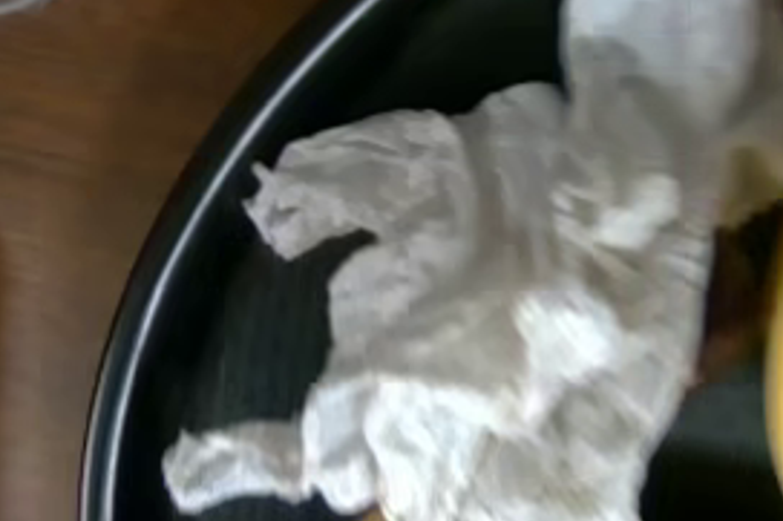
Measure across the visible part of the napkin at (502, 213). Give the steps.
Physical size: about 7.9 cm
Edge pixels: (320, 134), (700, 299)
Size in pixels = sqrt((700 - 320)^2 + (299 - 134)^2) = 414 px
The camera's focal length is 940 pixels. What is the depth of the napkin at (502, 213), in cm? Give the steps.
Depth = focal length * physical size / size in pixels = 940 * 7.9 / 414 = 17.9 cm
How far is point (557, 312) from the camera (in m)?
0.160
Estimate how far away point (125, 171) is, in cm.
20.5
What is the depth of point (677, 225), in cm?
16.5
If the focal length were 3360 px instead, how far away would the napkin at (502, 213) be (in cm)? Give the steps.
Depth = focal length * physical size / size in pixels = 3360 * 7.9 / 414 = 64.1 cm
